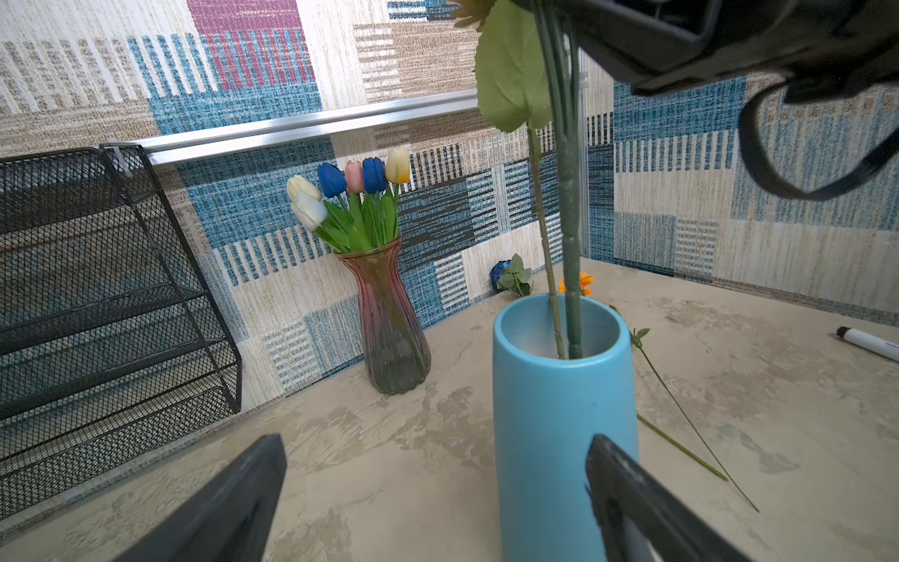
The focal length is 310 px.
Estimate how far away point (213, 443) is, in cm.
45.3
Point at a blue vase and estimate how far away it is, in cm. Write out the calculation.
Pixel: (560, 403)
Endpoints: (495, 431), (636, 423)
Apparent size = √((636 - 495)² + (431 - 423)²) = 141 px
Real size ≈ 7.4 cm
Depth = focal length · real size / apparent size = 310 · 7.4 / 141 = 16.3 cm
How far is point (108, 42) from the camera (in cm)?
35.5
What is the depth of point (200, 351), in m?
0.462
